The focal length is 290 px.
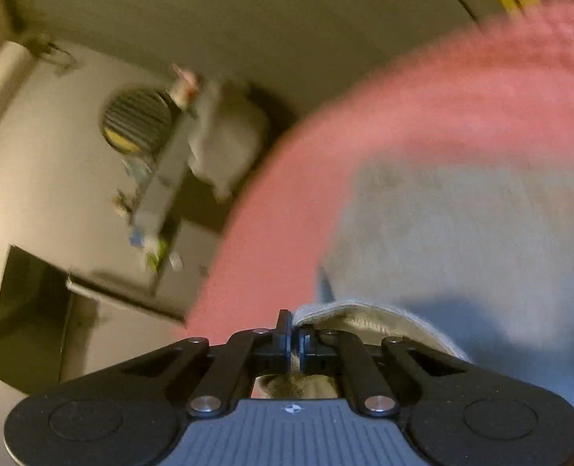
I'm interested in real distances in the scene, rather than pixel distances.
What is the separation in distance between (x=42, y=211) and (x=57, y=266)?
357 mm

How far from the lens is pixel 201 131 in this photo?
1200mm

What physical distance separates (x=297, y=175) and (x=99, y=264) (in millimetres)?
1626

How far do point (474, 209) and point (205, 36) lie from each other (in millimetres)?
1447

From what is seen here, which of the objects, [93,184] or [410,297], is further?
[93,184]

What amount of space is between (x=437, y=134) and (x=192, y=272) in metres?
1.391

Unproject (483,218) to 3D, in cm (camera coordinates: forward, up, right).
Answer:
(15.7, 1.1, 12.3)

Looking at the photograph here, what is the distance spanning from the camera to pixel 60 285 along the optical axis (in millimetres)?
1407

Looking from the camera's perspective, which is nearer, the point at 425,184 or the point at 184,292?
the point at 425,184

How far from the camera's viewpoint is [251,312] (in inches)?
14.87

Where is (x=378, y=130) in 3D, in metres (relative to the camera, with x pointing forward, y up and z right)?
(0.301, 0.113, 0.099)

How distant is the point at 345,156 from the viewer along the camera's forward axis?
1.110 feet

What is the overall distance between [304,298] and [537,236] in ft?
0.709

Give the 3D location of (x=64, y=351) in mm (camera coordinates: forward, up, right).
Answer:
(1448, -770, -1514)

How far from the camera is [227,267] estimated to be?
0.512m

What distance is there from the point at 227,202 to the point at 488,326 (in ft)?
5.037

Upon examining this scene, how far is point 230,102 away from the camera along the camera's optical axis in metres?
1.277

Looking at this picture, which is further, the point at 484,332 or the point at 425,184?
the point at 425,184

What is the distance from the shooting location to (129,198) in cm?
156.2

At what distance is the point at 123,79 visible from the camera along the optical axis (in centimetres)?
159.0

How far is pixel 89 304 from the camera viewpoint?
5.154 ft

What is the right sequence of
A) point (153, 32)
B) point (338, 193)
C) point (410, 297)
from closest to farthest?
point (410, 297)
point (338, 193)
point (153, 32)

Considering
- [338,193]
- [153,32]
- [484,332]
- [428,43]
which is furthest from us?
[153,32]
